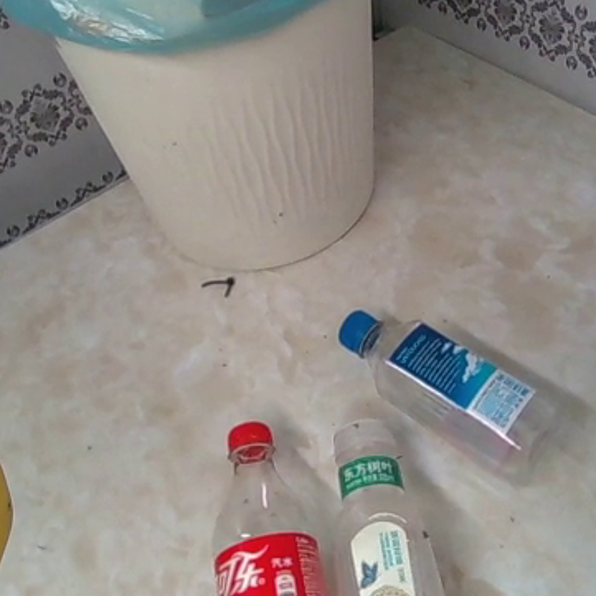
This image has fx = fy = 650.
Input: After rotating the image 360 degrees, does the red-capped bottle at (266, 565) appear to the left of the blue-labelled bottle at (486, 406)?
Output: yes
Input: Which of the red-capped bottle at (266, 565) or the blue-labelled bottle at (486, 406) sits with a smaller gap to the image's lower border?
Output: the red-capped bottle
Input: Splitting the picture with one vertical line so the red-capped bottle at (266, 565) and the blue-labelled bottle at (486, 406) land on different sides, which side gets the red-capped bottle at (266, 565): left or right?
Output: left
